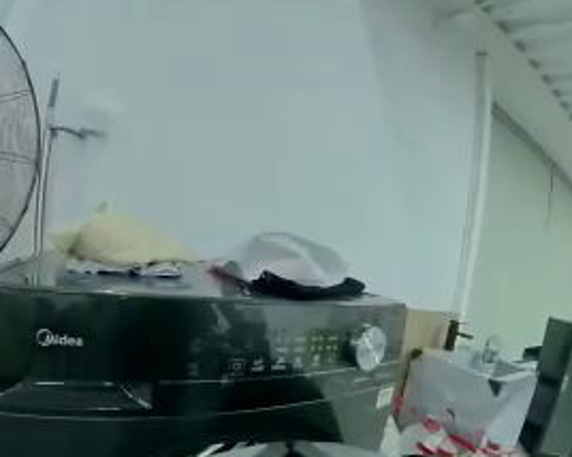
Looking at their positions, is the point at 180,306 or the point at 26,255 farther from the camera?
the point at 26,255

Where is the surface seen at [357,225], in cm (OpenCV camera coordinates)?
(31.0, -1.8, 139.4)

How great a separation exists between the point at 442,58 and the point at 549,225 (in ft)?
7.792

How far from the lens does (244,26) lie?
1142mm

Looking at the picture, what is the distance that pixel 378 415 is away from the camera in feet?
1.525

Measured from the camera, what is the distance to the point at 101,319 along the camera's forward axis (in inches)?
10.99

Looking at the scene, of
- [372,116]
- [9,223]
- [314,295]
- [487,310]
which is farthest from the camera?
[487,310]

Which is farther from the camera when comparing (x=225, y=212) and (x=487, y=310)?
(x=487, y=310)

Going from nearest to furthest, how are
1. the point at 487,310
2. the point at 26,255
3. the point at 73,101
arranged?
the point at 26,255, the point at 73,101, the point at 487,310

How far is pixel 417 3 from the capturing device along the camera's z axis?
1.594 meters

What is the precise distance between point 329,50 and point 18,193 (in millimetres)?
1252

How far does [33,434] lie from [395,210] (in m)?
1.520

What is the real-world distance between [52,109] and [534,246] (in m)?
3.614

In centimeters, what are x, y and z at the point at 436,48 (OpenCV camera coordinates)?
(83.1, -103.4, 166.3)

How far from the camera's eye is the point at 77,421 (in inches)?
10.17

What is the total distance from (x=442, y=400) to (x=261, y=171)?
4.255ft

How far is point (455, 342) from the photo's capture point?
159.3cm

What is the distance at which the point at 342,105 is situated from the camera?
1351 mm

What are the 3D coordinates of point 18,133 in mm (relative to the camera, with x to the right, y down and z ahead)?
(-716, -288, 726)

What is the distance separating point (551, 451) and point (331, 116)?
2.588 meters

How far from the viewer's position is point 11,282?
251 millimetres

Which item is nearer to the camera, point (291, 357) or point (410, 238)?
point (291, 357)

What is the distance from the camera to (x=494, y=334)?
2363 millimetres
